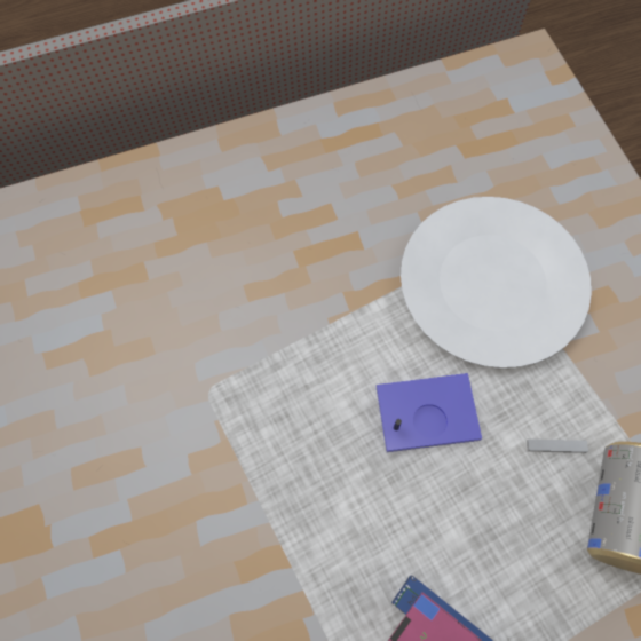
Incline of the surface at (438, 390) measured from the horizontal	0°
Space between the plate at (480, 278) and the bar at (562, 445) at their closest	7.8 cm
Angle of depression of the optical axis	68°
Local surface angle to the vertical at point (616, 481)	34°
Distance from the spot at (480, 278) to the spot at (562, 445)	20.6 cm
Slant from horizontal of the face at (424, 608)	17°
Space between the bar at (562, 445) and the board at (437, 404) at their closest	4.8 cm
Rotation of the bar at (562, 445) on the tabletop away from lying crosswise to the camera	2°
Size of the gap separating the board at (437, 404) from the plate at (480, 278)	1.2 cm
